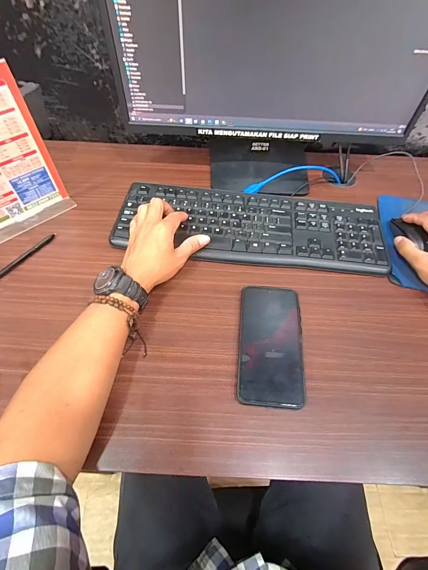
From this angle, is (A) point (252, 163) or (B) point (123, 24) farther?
(A) point (252, 163)

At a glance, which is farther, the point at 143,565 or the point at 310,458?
the point at 143,565

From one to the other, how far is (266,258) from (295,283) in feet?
0.19

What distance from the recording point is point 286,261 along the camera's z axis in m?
0.45

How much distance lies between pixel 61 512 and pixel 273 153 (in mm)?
632

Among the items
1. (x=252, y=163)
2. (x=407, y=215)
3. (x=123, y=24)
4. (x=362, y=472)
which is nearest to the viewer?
(x=362, y=472)

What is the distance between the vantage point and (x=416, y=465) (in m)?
0.32

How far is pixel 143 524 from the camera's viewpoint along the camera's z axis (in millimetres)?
441

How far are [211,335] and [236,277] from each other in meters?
0.10

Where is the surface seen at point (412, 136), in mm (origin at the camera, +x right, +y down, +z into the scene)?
(432, -324, 634)

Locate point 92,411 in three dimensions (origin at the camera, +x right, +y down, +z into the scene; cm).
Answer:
(-12.4, 12.8, 29.5)

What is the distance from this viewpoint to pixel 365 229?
18.80 inches

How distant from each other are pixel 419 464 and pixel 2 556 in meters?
0.39

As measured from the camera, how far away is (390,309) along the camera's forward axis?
0.43m

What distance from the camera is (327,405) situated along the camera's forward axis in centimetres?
34.5

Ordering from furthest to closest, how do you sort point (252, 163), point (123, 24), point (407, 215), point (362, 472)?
point (252, 163)
point (407, 215)
point (123, 24)
point (362, 472)

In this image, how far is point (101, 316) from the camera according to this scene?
33.7 centimetres

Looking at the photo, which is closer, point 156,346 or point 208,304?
point 156,346

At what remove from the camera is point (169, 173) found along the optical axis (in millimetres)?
588

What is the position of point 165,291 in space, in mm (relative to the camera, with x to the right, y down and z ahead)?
(-71, 9, 426)

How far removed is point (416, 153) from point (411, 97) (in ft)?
0.77

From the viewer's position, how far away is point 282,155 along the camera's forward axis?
0.60 metres

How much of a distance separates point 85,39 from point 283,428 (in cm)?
68.9
